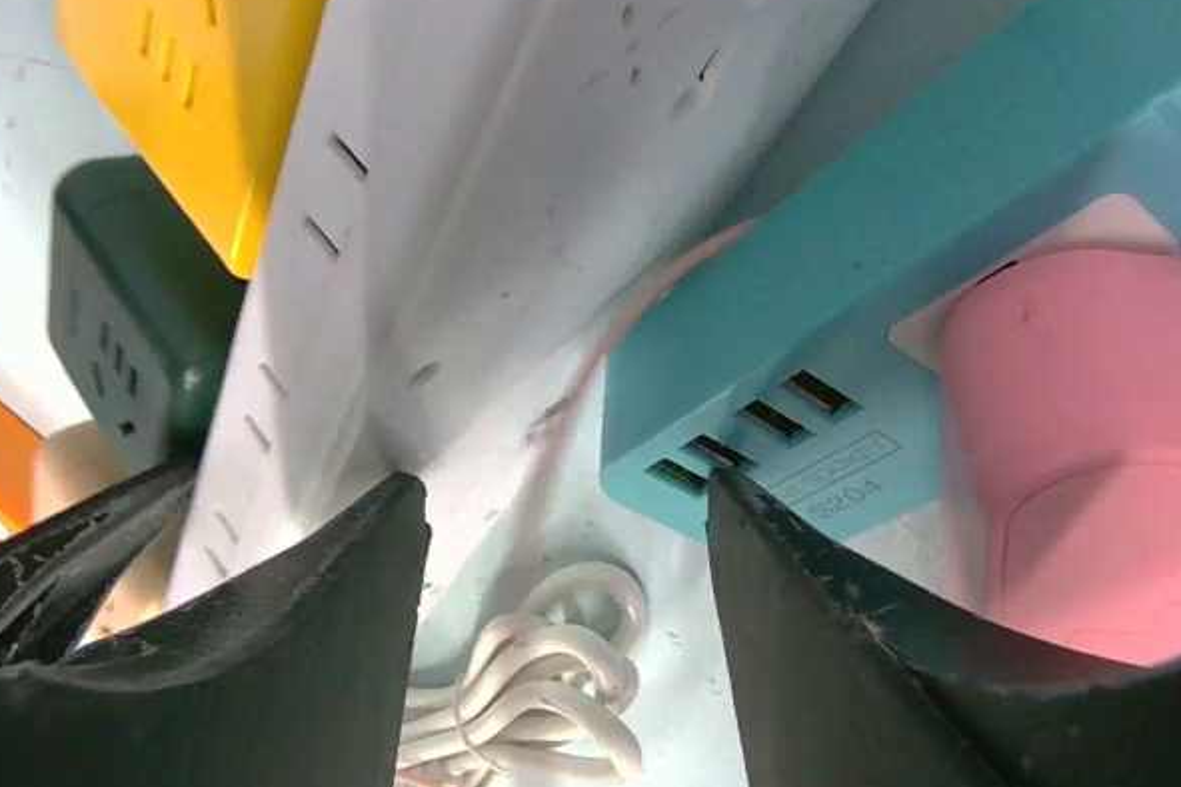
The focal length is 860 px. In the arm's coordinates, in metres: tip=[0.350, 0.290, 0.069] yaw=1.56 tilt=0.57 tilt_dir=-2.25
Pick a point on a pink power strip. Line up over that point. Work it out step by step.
Pink power strip: at (1176, 390)
Spot straight below the gripper: (586, 462)
Error right in the image ≈ 0.077 m
Error up in the image ≈ 0.046 m
Image right, in the arm's axes = (cos(yaw), sin(yaw)) = (cos(1.56), sin(1.56)) = (0.011, 1.000)
Image up, in the arm's axes = (-sin(yaw), cos(yaw)) = (-1.000, 0.011)
Move = error right × image right + error up × image up = 0.077 × (0.011, 1.000) + 0.046 × (-1.000, 0.011) = (-0.045, 0.078) m
New position = tip + move = (0.350, 0.290) + (-0.045, 0.078) = (0.305, 0.368) m
Length of the move = √((-0.045)² + 0.078²) = 0.090 m
Lined up before moving (within 0.02 m)? 0.090 ≥ 0.02, so no
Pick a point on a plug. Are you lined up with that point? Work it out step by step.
Plug: at (146, 294)
Spot straight below the gripper: (586, 462)
Error right in the image ≈ -0.081 m
Error up in the image ≈ 0.025 m
Image right, in the arm's axes = (cos(yaw), sin(yaw)) = (cos(1.56), sin(1.56)) = (0.011, 1.000)
Image up, in the arm's axes = (-sin(yaw), cos(yaw)) = (-1.000, 0.011)
Move = error right × image right + error up × image up = -0.081 × (0.011, 1.000) + 0.025 × (-1.000, 0.011) = (-0.026, -0.081) m
New position = tip + move = (0.350, 0.290) + (-0.026, -0.081) = (0.324, 0.209) m
Length of the move = √((-0.026)² + (-0.081)²) = 0.085 m
Lined up (within 0.02 m)? 0.085 ≥ 0.02, so no
